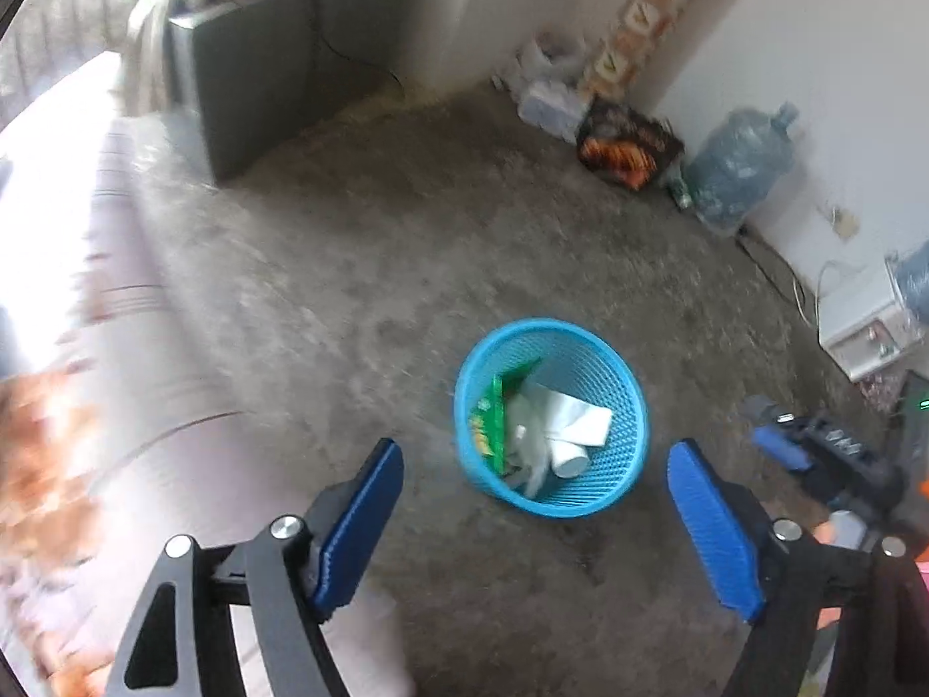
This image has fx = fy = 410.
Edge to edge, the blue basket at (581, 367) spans 234 millimeters.
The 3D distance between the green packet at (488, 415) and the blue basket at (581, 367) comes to 142 millimeters.
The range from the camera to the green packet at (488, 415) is 516 millimeters.
